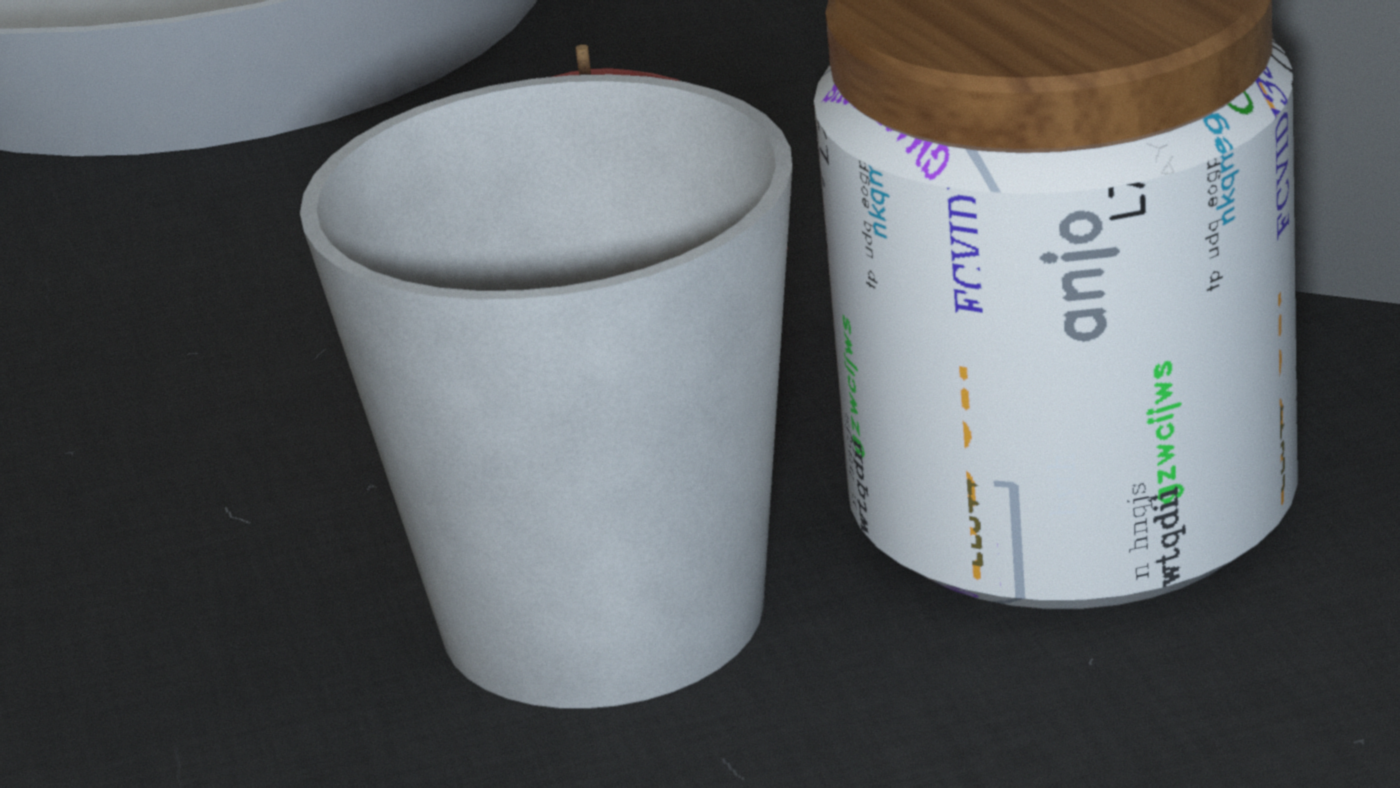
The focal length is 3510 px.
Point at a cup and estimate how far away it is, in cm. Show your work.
Location: (577, 399)
Edge pixels: (511, 83), (710, 672)
Size in pixels = sqrt((710 - 511)^2 + (672 - 83)^2) = 622 px
Actual size ≈ 11.9 cm
Depth = focal length * actual size / size in pixels = 3510 * 11.9 / 622 = 67.2 cm
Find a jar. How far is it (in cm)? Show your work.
Location: (1061, 288)
Edge pixels: (832, 305), (1294, 300)
Size in pixels = sqrt((1294 - 832)^2 + (305 - 300)^2) = 462 px
Actual size ≈ 8.7 cm
Depth = focal length * actual size / size in pixels = 3510 * 8.7 / 462 = 66.1 cm
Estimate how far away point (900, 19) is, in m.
0.642
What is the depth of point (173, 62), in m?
0.859
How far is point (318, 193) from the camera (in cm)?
64.2
